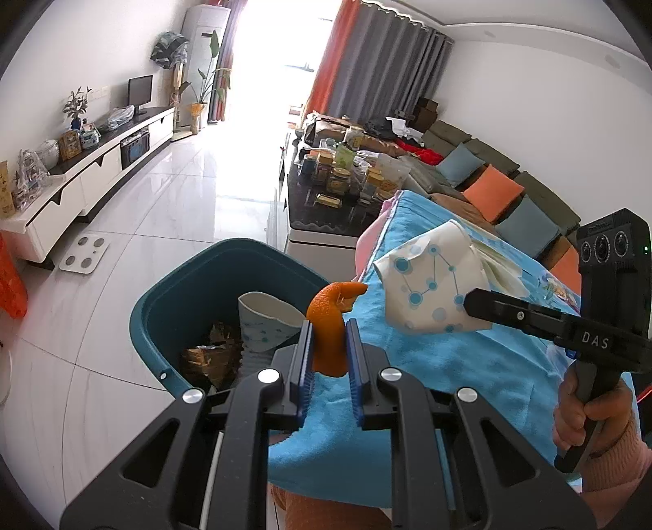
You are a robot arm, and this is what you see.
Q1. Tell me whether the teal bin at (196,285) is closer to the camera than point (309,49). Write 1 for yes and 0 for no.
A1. 1

